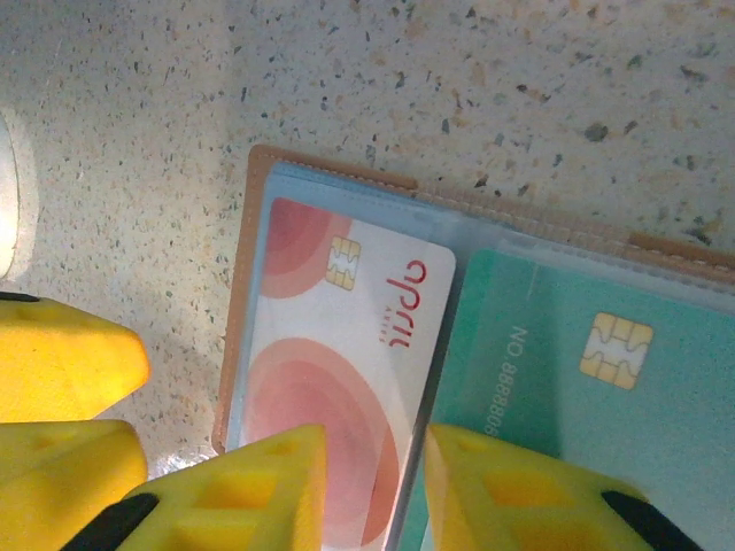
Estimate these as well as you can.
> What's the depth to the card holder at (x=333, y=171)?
0.118 metres.
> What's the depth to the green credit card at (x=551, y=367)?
0.077 metres.
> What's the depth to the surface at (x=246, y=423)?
0.131 metres.
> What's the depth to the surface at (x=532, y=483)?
0.070 metres.
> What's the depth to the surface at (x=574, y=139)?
0.083 metres.
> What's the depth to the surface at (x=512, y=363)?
0.081 metres.
